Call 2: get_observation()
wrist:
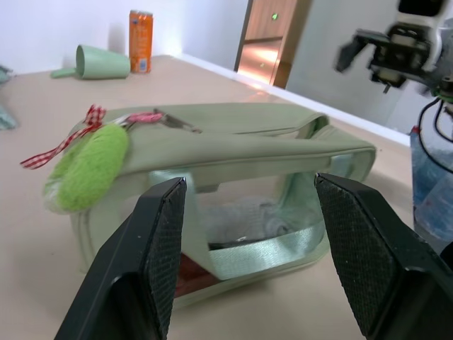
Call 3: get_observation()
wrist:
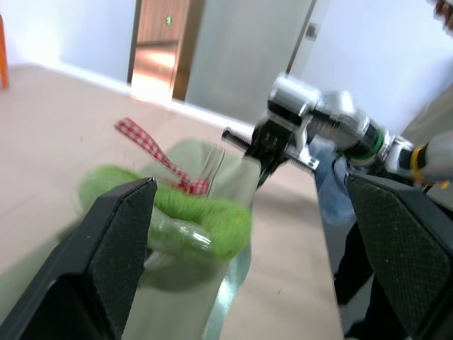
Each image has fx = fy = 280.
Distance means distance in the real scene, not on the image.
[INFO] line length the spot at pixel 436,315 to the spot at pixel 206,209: 12.1 centimeters.
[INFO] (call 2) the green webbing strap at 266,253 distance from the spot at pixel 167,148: 13.2 centimeters.
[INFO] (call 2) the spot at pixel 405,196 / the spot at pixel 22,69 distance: 79.3 centimeters.
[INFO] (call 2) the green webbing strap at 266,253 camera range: 24.0 centimeters.
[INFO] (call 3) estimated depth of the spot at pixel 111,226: 6.6 centimeters.
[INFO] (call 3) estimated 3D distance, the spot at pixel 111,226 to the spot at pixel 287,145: 26.4 centimeters.
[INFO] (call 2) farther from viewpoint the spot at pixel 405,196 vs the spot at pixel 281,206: The spot at pixel 405,196.
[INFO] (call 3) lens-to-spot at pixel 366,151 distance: 40.2 centimeters.
